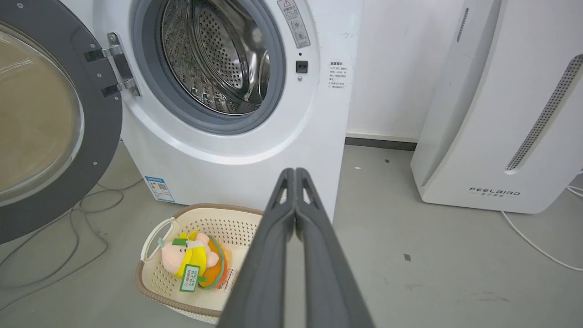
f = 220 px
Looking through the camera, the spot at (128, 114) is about 56.4 cm away.
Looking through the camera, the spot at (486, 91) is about 49.3 cm away.
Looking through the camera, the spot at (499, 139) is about 54.9 cm away.
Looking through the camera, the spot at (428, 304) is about 51.6 cm away.
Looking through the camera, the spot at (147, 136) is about 59.4 cm away.
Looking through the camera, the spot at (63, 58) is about 38.7 cm away.
